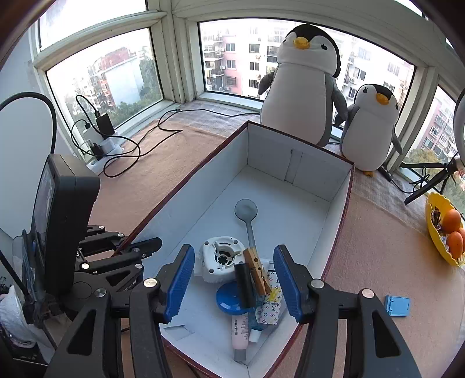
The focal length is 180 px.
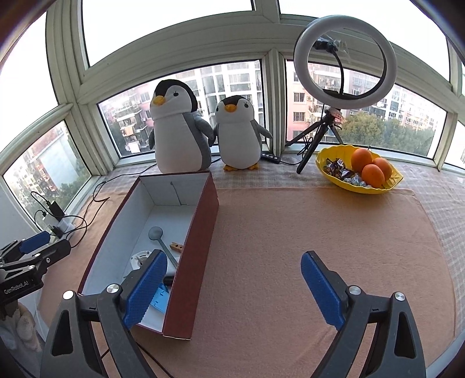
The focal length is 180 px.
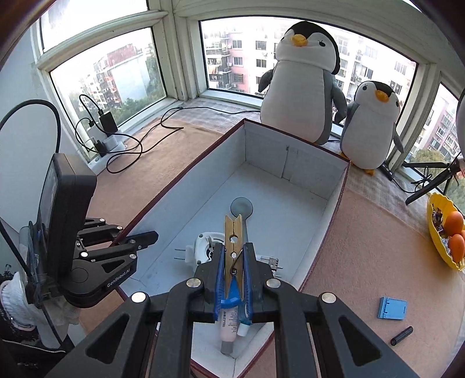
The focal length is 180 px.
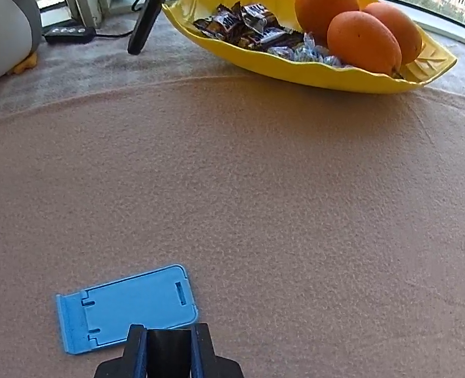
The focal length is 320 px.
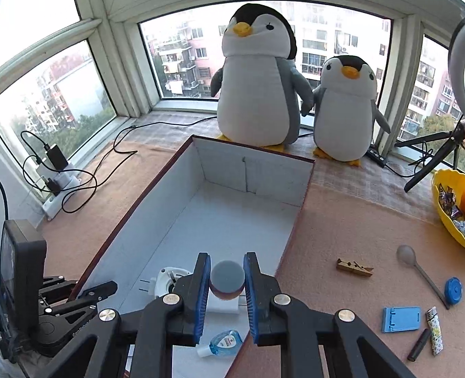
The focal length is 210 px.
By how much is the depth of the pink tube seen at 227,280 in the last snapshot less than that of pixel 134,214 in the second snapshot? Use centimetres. 27.6 cm.
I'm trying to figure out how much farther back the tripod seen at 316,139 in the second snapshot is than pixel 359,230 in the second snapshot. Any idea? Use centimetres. Around 10.9 cm.
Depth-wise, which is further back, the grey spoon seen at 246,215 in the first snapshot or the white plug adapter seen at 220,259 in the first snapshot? The grey spoon.
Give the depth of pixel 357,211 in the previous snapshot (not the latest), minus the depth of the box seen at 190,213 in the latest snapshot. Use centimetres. -13.3 cm.
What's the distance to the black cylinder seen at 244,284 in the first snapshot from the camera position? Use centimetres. Around 18.0 cm.
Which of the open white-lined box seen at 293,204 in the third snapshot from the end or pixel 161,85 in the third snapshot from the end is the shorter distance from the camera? The open white-lined box seen at 293,204 in the third snapshot from the end.
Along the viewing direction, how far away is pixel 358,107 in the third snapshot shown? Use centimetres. Around 26.4 cm.
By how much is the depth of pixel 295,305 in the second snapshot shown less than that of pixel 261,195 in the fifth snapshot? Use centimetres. 10.4 cm.
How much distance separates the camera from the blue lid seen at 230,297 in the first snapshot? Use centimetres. Around 19.5 cm.
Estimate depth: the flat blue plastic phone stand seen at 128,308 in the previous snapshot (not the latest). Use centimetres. Around 15.9 cm.
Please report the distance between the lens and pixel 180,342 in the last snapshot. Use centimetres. Around 5.9 cm.
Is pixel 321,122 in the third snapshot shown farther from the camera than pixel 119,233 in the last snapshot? Yes.
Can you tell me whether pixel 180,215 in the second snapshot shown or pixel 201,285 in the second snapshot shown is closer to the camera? Pixel 201,285 in the second snapshot shown.
